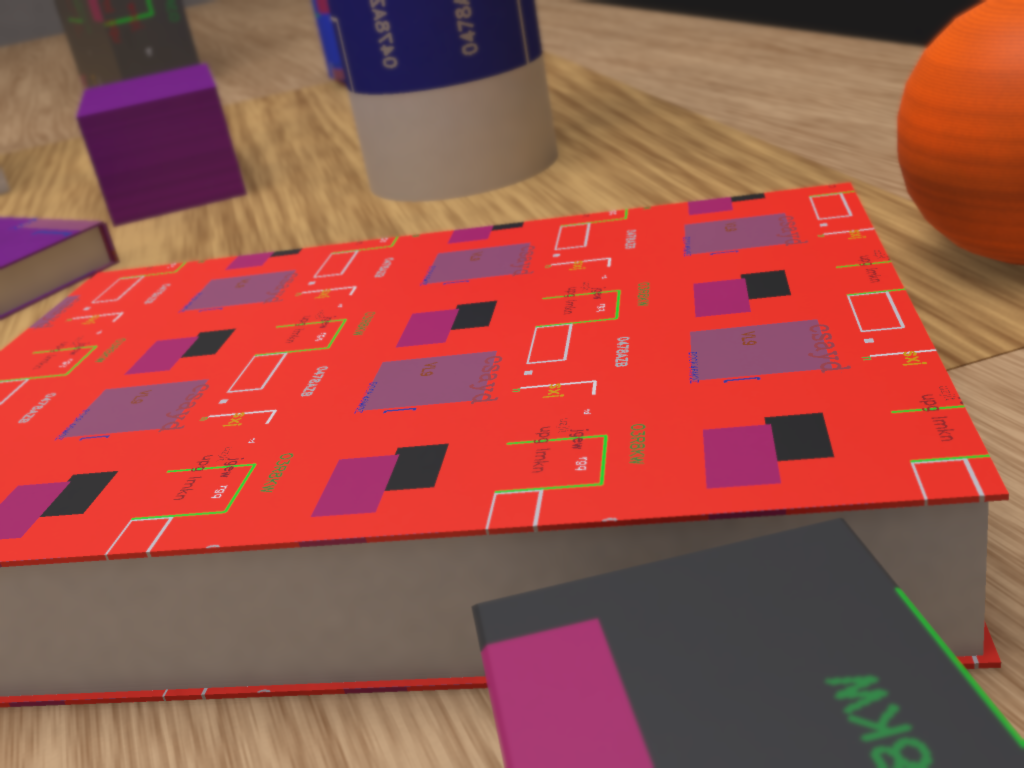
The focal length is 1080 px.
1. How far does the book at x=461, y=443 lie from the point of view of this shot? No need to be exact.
7 inches
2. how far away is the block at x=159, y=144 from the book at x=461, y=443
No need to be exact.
12 inches
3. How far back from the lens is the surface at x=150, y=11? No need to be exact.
28 inches
